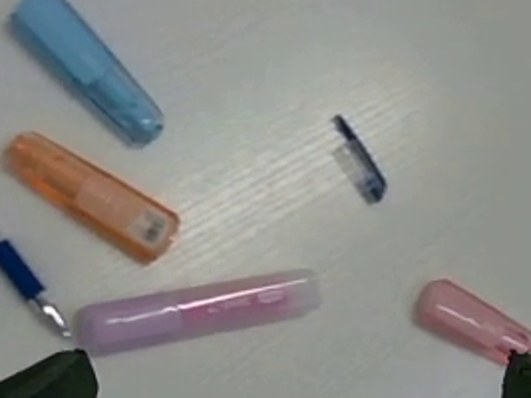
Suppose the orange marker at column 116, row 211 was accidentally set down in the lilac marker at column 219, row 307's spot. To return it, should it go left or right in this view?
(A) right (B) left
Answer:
B
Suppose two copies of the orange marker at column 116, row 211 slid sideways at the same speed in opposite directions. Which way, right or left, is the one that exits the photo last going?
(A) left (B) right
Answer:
B
